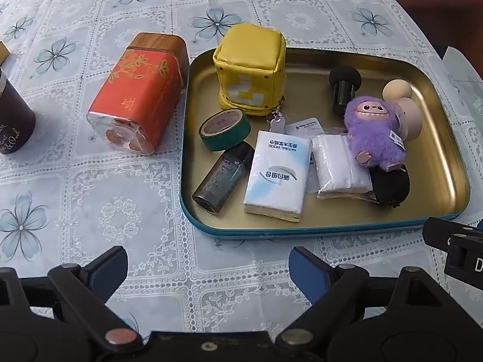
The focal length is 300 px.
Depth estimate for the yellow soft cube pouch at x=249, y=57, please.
It's 10.2 in away.

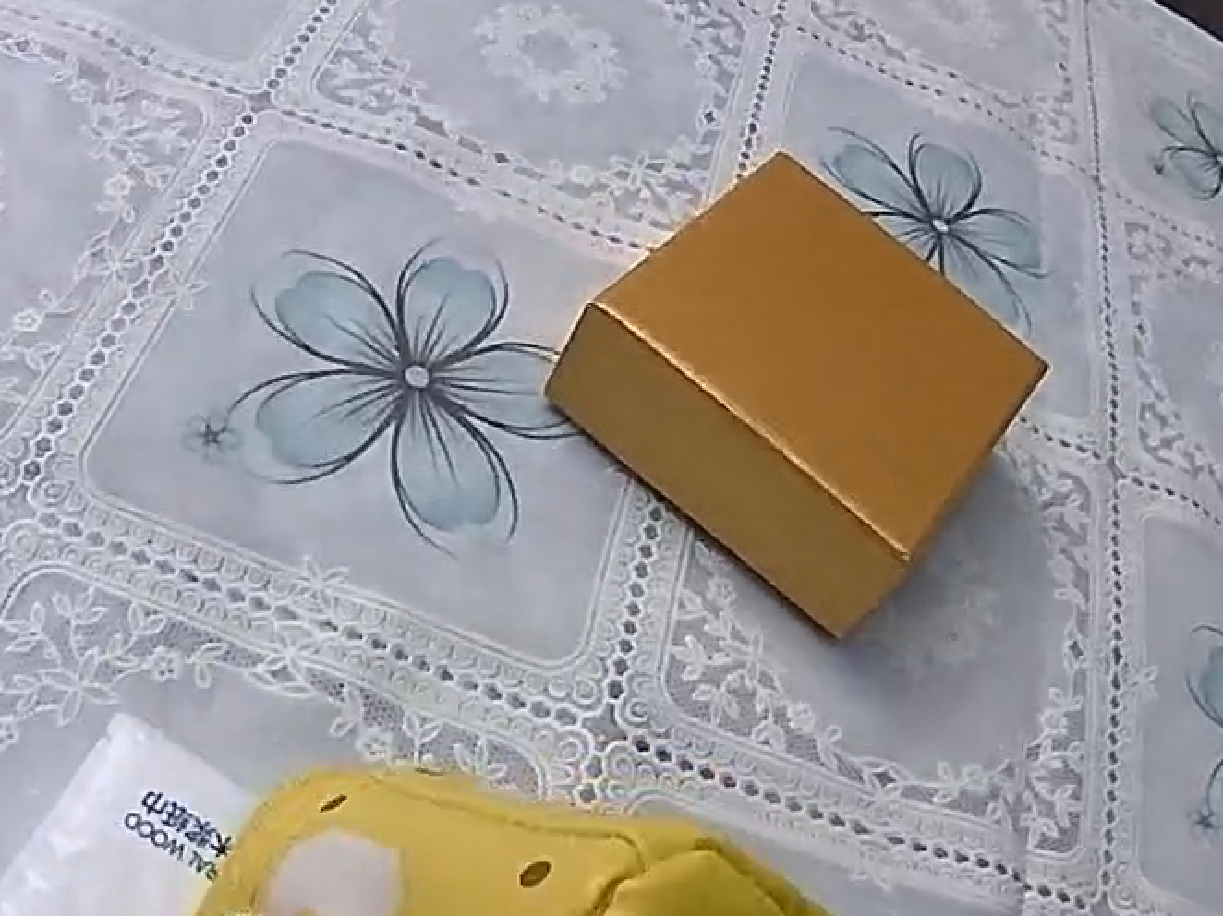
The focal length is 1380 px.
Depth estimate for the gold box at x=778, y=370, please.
It's 11.3 in away.

